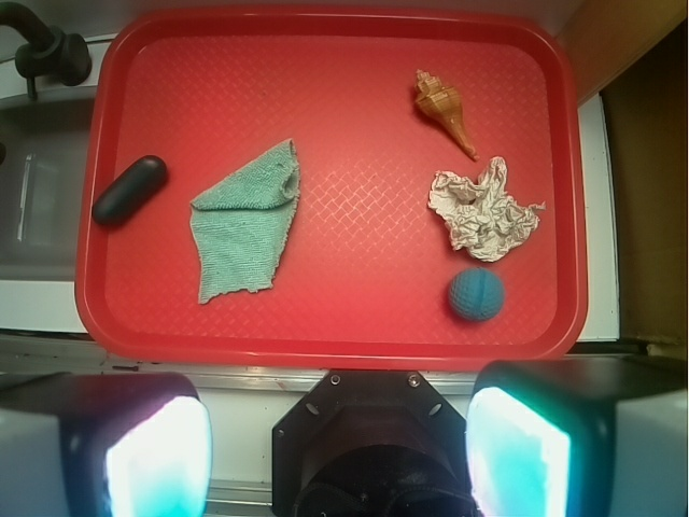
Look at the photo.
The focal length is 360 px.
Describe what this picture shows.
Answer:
A tray seen from above holds a folded cloth, a dark rounded capsule-like object, a shell, a crumpled piece of paper and a ball, with part of a sink at the left.
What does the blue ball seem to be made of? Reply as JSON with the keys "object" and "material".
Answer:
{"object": "blue ball", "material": "rubber or foam"}
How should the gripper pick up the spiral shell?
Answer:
Grip it gently around its wider part, since the narrow end could snap.
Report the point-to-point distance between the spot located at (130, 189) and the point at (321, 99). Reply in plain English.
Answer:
Approximately 18 centimetres.
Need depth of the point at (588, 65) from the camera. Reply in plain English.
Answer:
About 27 centimetres from the camera.
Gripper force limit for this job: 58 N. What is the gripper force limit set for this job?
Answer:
58 N
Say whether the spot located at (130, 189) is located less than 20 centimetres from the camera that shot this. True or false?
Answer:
false
